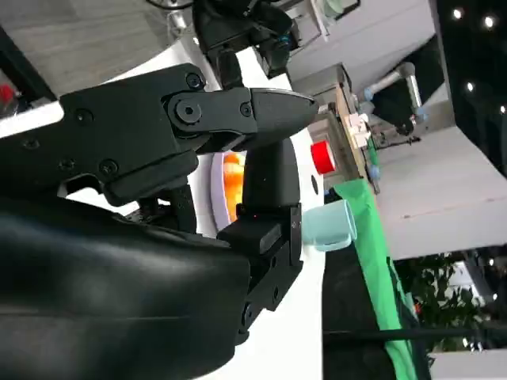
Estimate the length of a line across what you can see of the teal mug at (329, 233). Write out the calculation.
True size ≈ 8.4 cm
Edges: (322, 206), (333, 249)
Size in the image = √((333 − 322)² + (249 − 206)²) = 44 px
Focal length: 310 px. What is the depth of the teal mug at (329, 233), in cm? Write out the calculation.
Distance = focal length × true size ÷ size in the image = 310 × 8.4 ÷ 44 = 59.2 cm
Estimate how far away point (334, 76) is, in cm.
248.0
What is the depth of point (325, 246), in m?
0.55
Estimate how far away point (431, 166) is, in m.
2.94
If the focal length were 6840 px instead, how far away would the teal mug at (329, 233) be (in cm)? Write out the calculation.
Distance = focal length × true size ÷ size in the image = 6840 × 8.4 ÷ 44 = 1305.8 cm
